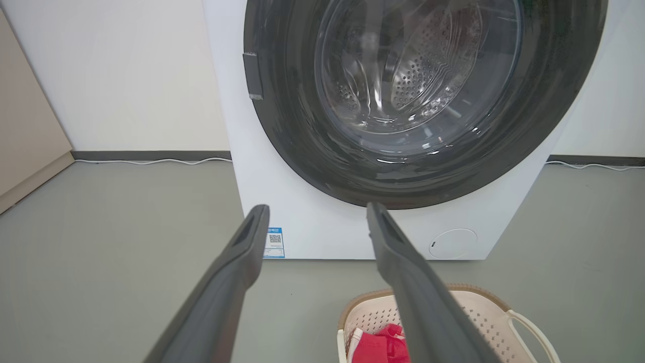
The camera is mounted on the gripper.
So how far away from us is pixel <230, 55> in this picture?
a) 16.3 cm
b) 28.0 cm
b)
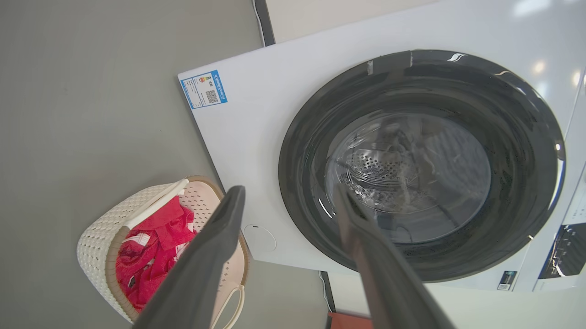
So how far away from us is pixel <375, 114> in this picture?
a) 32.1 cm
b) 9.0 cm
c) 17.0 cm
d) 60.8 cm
a)
